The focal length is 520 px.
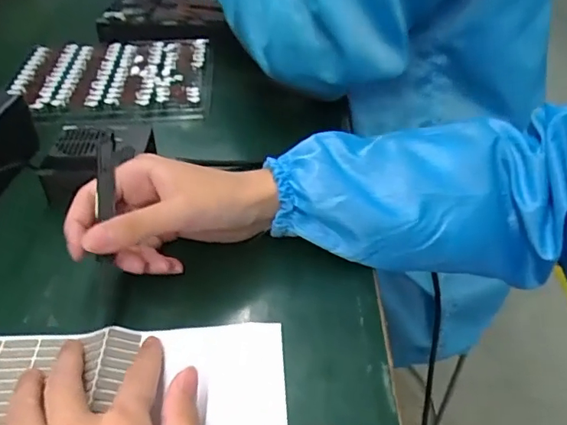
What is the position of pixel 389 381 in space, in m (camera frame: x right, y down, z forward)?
(0.061, 0.097, 0.298)

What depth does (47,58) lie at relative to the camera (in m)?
0.596

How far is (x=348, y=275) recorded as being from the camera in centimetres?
35.9

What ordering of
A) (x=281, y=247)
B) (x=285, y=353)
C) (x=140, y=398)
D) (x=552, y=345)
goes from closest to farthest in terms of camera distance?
(x=140, y=398) → (x=285, y=353) → (x=281, y=247) → (x=552, y=345)

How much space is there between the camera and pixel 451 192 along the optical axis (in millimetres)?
355

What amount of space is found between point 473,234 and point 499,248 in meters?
0.035

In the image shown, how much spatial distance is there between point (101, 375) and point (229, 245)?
4.96 inches

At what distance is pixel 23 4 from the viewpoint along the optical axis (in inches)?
47.63

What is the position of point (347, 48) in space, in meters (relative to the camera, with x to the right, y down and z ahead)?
(0.053, -0.136, 0.430)

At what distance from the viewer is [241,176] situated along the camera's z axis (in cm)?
36.2

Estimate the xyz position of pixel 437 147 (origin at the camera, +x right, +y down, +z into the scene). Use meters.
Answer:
(0.111, -0.047, 0.373)

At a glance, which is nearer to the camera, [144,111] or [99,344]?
[99,344]

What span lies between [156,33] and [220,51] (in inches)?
3.88

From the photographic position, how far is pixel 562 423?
1.039 m

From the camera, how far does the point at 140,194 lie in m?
0.344

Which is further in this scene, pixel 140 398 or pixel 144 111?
pixel 144 111

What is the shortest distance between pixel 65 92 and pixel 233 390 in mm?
385

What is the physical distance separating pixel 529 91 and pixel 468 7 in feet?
0.401

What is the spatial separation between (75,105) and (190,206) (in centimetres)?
27.5

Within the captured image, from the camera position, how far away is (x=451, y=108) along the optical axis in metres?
0.521

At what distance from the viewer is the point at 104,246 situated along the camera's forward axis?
1.017 feet

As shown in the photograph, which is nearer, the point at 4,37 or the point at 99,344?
the point at 99,344

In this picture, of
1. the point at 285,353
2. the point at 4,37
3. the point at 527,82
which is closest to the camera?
the point at 285,353
